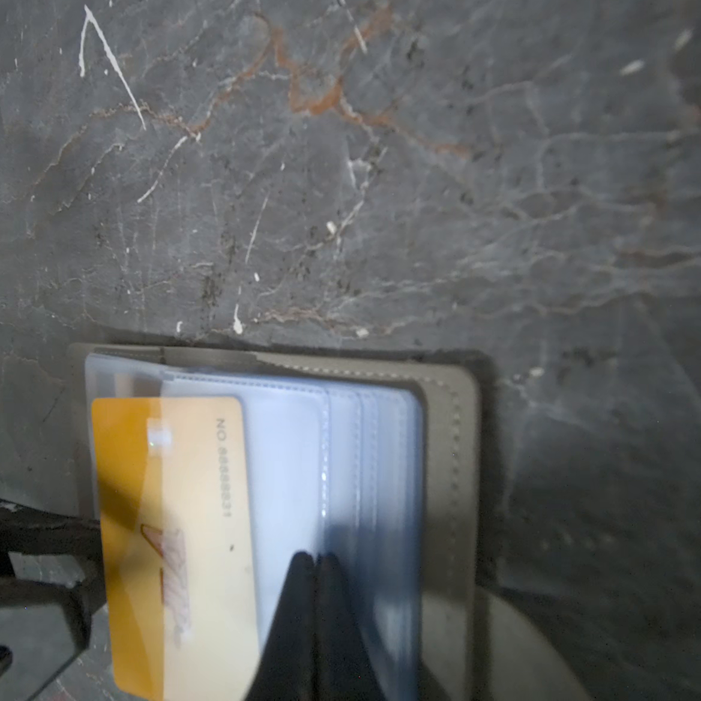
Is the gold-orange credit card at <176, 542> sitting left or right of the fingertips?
Left
